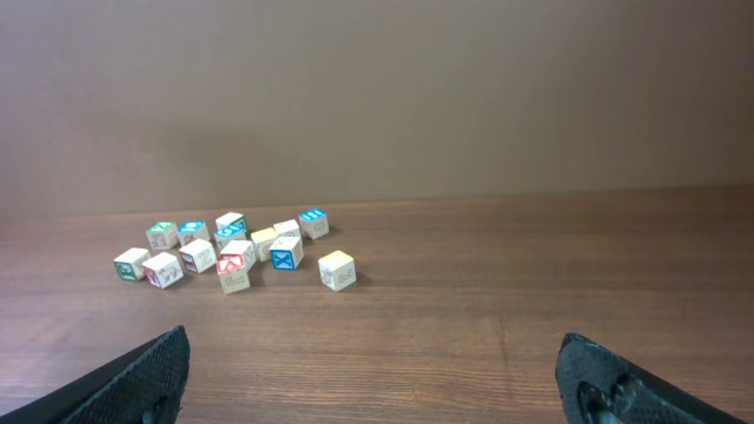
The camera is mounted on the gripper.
- What about the pale cube near x=286, y=249, within 20 cm of the jaw tips?
= no
- Sideways adjustment for the bird cube near x=163, y=271 in cm? Number only. Positive means right.
= -25.3
- Looking down the gripper's axis, how far ahead of the tips is the bird cube near x=163, y=271 in cm? Number only.
= 30.9
